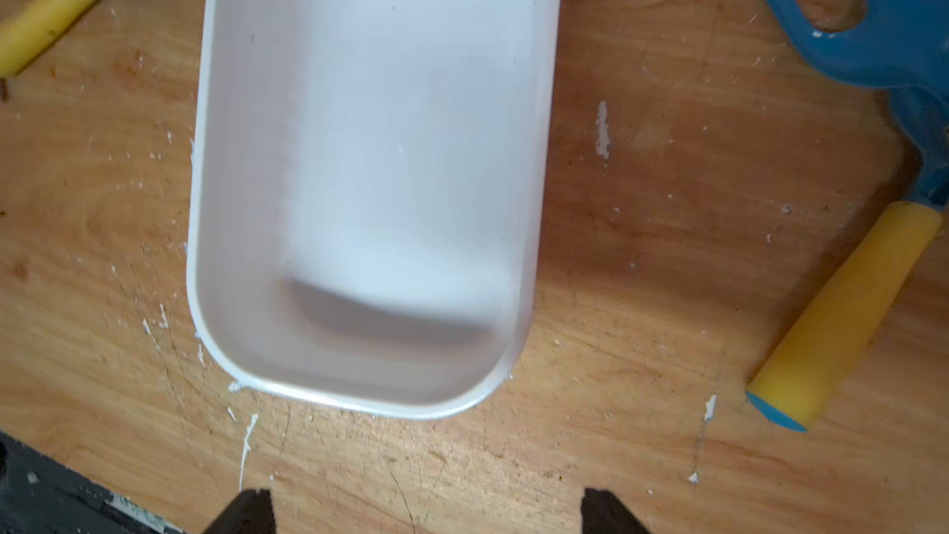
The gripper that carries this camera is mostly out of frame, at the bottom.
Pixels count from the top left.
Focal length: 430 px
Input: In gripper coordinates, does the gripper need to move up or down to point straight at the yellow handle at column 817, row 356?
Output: down
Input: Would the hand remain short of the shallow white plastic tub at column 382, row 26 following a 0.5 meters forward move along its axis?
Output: nope
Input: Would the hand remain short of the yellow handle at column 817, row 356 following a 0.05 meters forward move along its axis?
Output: yep
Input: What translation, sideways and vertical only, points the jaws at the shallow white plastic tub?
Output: 0.034 meters to the left, then 0.098 meters up
